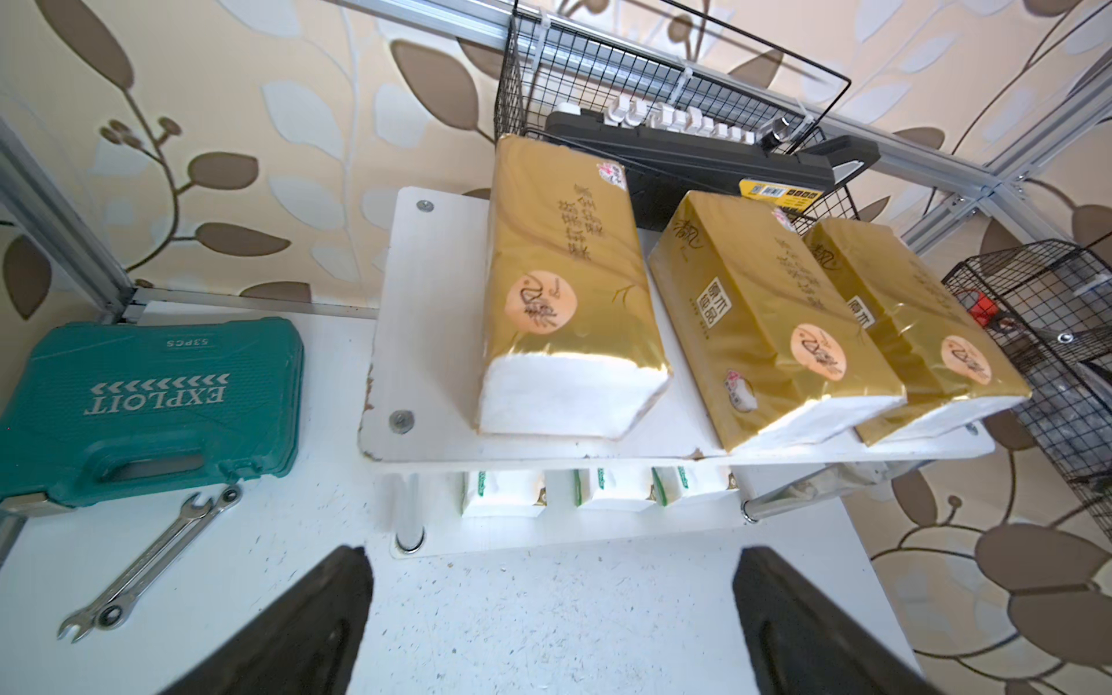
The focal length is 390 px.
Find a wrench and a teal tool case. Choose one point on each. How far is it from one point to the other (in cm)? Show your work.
Wrench: at (152, 551), depth ≈ 39.7 cm
Teal tool case: at (141, 409), depth ≈ 41.6 cm
Gap across the image ≈ 13.8 cm
Depth gap = 41.6 - 39.7 = 1.9 cm
Distance = √(gap across the image² + depth gap²) = √(13.8² + 1.9²) = 13.9 cm
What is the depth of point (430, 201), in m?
0.29
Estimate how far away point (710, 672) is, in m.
0.49
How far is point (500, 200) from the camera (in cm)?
20.3
